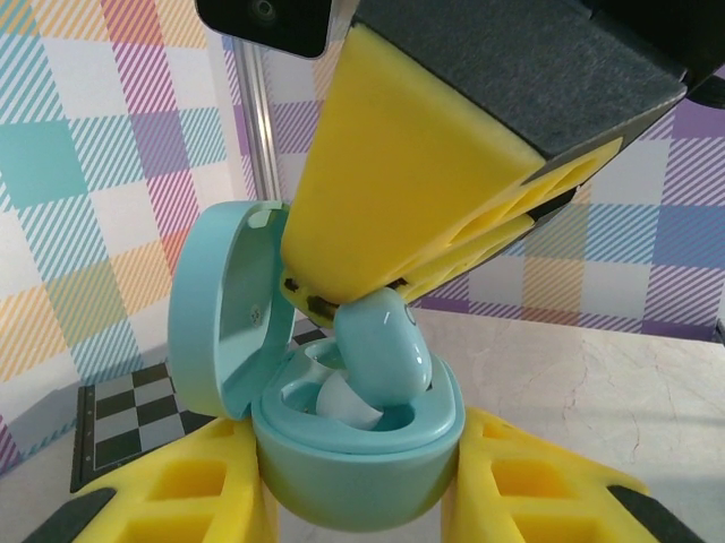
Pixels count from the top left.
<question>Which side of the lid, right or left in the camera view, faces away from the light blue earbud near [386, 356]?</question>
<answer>left</answer>
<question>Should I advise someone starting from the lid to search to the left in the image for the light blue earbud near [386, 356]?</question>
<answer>no</answer>
